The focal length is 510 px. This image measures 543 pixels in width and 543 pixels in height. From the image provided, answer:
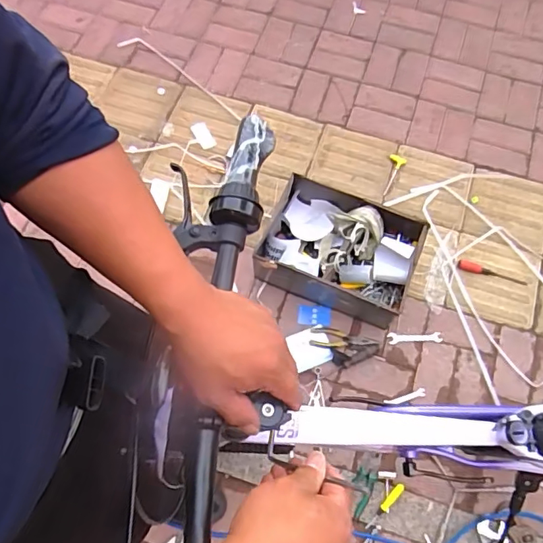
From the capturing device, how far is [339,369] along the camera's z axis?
134.9 cm

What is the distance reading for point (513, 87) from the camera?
172.1 centimetres

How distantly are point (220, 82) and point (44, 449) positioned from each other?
1.54 metres

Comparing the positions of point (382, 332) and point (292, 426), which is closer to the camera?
point (292, 426)

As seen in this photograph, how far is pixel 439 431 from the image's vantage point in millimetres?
748

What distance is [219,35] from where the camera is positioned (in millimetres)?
1784

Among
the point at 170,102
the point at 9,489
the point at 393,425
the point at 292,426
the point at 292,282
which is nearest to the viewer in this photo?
the point at 9,489

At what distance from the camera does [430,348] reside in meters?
1.39

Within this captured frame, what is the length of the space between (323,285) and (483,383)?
1.679ft

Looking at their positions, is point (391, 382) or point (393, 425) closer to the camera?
point (393, 425)

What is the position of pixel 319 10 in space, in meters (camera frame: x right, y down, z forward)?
(0.181, -0.956, 1.834)

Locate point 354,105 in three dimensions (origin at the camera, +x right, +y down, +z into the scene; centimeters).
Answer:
(28.0, -55.6, 167.7)

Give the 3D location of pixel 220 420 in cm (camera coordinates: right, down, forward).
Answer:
(-4.4, 13.3, 46.0)

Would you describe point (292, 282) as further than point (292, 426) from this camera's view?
Yes

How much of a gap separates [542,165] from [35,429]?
1.67 m

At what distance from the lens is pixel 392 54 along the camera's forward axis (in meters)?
1.75

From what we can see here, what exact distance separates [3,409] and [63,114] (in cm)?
20.6

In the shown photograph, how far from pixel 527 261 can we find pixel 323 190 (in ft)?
2.16

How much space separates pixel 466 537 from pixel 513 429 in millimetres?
565

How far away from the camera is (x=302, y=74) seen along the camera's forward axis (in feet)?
5.69

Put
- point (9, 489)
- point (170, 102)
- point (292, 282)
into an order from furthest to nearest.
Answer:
point (170, 102) > point (292, 282) > point (9, 489)

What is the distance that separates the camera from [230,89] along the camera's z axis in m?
1.71

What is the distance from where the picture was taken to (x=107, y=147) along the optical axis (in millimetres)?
406
